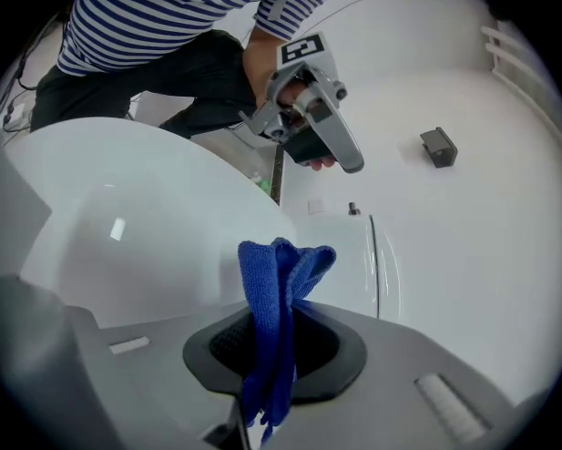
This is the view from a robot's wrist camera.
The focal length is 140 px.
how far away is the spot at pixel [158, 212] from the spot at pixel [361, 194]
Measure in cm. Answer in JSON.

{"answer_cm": 75.5}

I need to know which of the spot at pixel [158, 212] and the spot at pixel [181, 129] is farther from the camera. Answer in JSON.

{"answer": "spot at pixel [181, 129]"}

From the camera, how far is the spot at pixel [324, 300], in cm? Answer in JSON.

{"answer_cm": 27.6}

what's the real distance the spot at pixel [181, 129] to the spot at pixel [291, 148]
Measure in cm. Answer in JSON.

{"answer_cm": 43.7}

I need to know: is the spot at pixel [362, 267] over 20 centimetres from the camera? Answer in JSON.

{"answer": true}

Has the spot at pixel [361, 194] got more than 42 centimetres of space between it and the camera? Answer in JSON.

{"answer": true}

